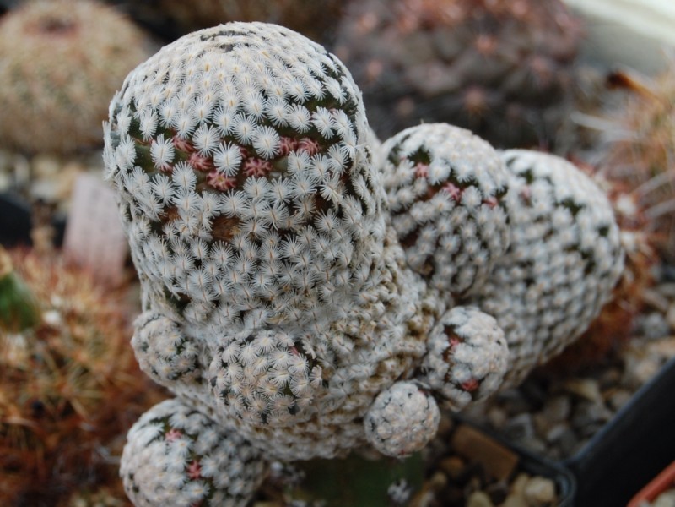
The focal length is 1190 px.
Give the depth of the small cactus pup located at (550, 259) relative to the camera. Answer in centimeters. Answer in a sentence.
The small cactus pup located at (550, 259) is at a depth of 19.1 cm.
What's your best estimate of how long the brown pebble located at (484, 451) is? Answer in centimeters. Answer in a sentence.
Physically, the brown pebble located at (484, 451) is about 1.2 cm in length.
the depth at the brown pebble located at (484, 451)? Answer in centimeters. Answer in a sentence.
From where the picture was taken, the brown pebble located at (484, 451) is about 21.2 cm away.
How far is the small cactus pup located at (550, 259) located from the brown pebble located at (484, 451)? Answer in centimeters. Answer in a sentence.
The straight-line distance between the small cactus pup located at (550, 259) and the brown pebble located at (484, 451) is 4.1 cm.
